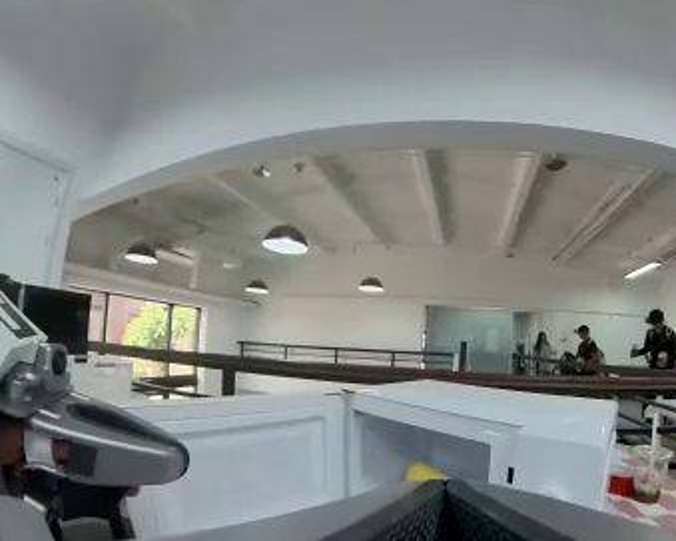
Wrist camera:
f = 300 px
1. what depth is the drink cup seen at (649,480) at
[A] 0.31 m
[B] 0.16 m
[A] 0.31 m
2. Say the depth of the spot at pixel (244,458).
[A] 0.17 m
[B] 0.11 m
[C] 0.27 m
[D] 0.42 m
[D] 0.42 m
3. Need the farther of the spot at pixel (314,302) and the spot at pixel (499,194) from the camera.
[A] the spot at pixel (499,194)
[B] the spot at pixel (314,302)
[B] the spot at pixel (314,302)
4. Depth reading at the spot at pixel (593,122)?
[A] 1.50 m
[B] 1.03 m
[B] 1.03 m
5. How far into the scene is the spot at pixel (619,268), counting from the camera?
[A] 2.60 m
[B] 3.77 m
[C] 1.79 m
[B] 3.77 m
